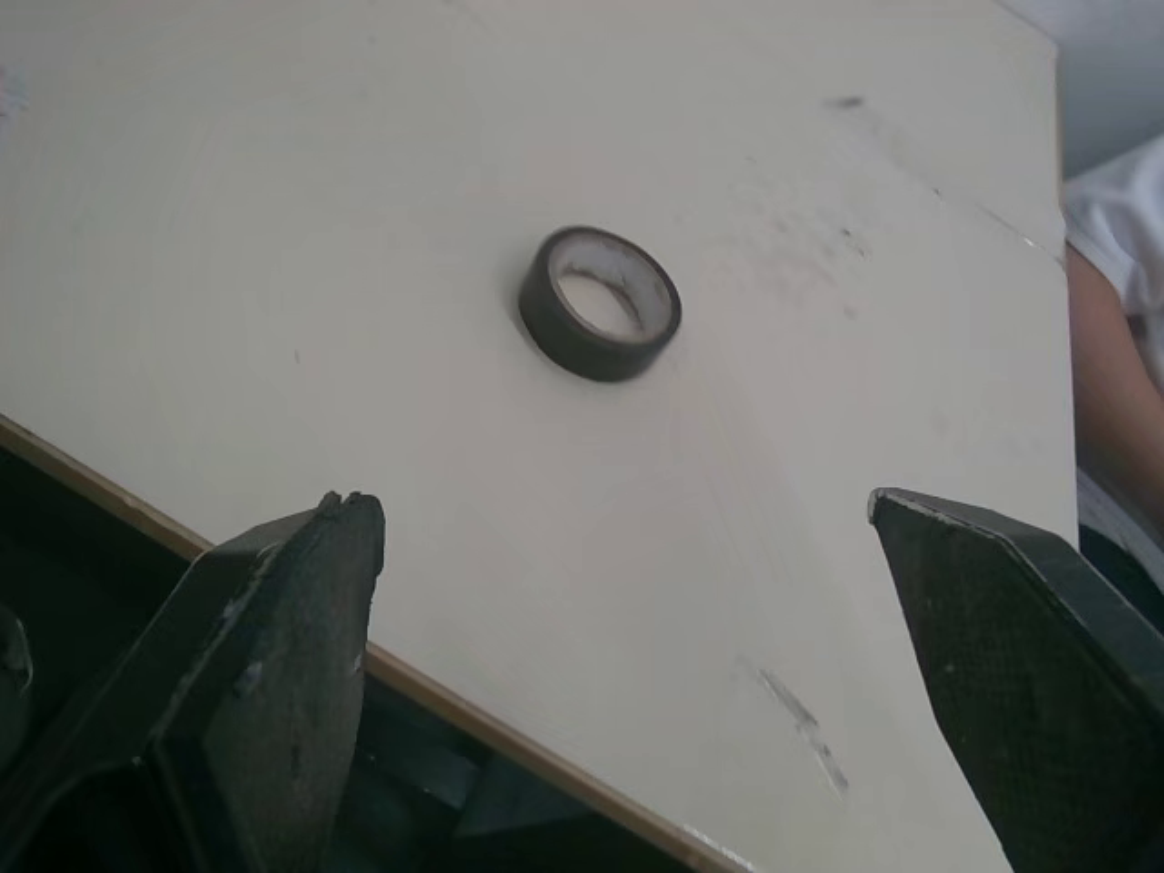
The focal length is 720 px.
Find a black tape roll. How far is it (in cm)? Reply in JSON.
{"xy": [592, 253], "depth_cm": 23.7}
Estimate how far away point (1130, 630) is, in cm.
6.1
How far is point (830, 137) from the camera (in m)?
0.378
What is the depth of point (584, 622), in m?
0.183
